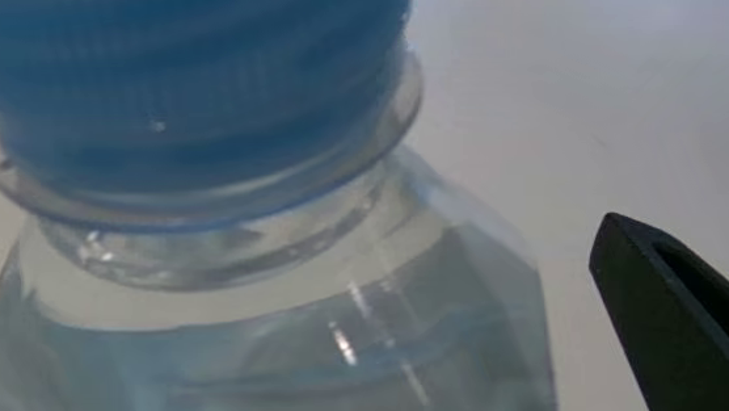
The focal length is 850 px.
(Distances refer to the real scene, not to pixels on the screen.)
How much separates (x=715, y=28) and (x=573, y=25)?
0.060 m

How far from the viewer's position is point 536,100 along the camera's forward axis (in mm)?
377

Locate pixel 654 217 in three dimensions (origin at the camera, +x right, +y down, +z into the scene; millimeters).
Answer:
(97, 5, 309)

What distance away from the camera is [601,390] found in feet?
0.807

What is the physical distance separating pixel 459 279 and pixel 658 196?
0.085 m

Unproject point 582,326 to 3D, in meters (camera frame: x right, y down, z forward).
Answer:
(0.064, 0.037, 0.268)

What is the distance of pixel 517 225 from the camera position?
0.309m

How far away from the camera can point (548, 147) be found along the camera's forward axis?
0.348 meters

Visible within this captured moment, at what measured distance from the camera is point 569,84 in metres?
0.388

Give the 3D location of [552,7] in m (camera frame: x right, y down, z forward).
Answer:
(0.090, -0.097, 0.452)

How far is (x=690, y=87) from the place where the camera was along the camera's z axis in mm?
380

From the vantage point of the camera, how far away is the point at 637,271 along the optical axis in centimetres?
11.5

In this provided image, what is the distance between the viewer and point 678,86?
380mm

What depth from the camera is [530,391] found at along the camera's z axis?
0.243m
